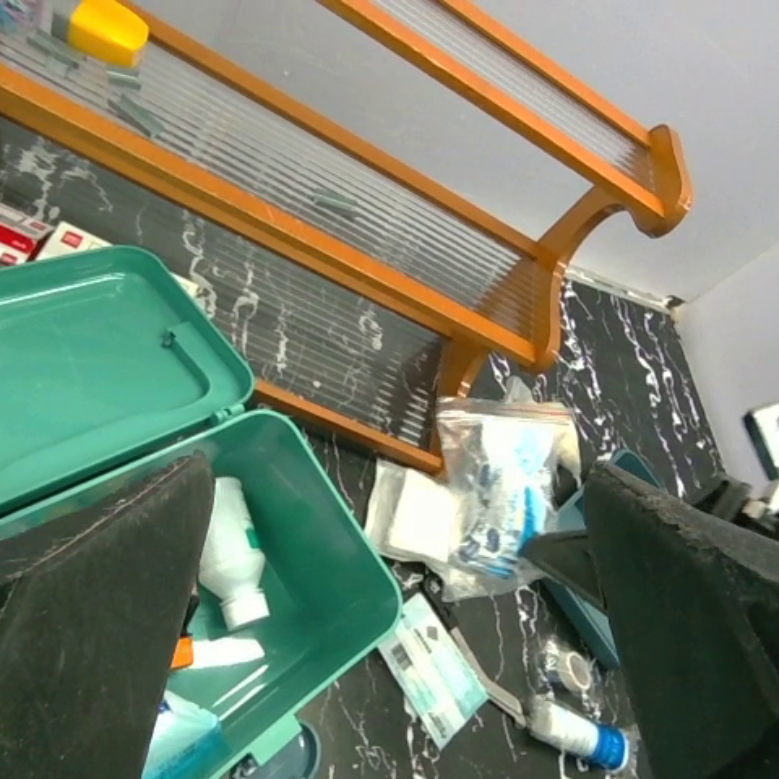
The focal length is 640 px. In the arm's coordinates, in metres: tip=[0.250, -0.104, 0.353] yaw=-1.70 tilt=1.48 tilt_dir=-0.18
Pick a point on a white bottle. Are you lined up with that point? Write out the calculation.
White bottle: pixel (231, 555)
Spot straight below the gripper: (122, 684)
Offset right in the picture ≈ 0.043 m
Offset up in the picture ≈ 0.077 m
Picture right, in the arm's axes = (cos(yaw), sin(yaw)) = (cos(-1.70), sin(-1.70)) = (-0.129, -0.992)
Picture up, in the arm's axes = (-sin(yaw), cos(yaw)) = (0.992, -0.129)
Move = offset right · picture right + offset up · picture up = 0.043 · (-0.129, -0.992) + 0.077 · (0.992, -0.129) = (0.071, -0.053) m
New position = tip + move = (0.250, -0.104) + (0.071, -0.053) = (0.321, -0.157) m
Length of the move = √(0.071² + (-0.053)²) = 0.089 m
Lined up (within 0.02 m)? 0.089 ≥ 0.02, so no
